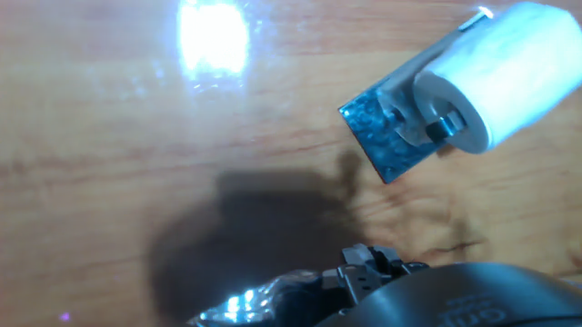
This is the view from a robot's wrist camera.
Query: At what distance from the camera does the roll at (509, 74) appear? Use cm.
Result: Roughly 32.3 cm.
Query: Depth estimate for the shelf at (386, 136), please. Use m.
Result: Roughly 0.424 m.
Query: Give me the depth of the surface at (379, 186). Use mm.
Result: Roughly 438 mm.
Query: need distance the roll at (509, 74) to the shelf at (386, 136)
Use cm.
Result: Roughly 13.2 cm.
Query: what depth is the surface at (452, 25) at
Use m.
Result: Roughly 0.424 m.
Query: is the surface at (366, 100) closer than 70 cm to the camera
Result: Yep.
